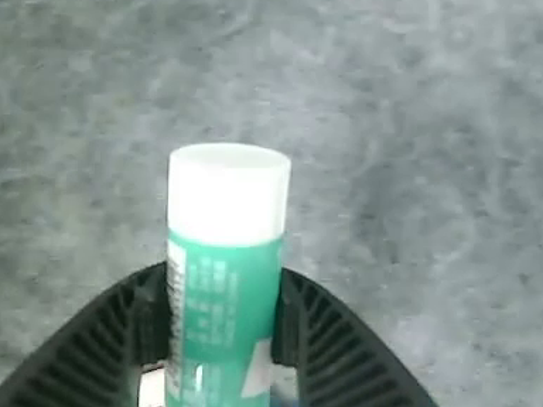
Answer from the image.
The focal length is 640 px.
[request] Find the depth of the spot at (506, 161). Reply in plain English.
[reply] I'd estimate 19.6 cm.
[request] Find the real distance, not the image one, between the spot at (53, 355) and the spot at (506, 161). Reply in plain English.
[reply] Looks like 14.8 cm.
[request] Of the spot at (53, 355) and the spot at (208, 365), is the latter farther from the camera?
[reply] yes
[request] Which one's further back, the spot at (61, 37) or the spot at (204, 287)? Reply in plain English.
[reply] the spot at (61, 37)
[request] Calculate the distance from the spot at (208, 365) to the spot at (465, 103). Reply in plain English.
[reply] My estimate is 11.8 cm.
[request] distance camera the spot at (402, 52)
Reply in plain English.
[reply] 19.0 cm.
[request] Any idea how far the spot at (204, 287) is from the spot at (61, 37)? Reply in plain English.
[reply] That's roughly 10.6 cm.
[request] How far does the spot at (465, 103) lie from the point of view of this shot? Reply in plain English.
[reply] Approximately 19.3 cm.
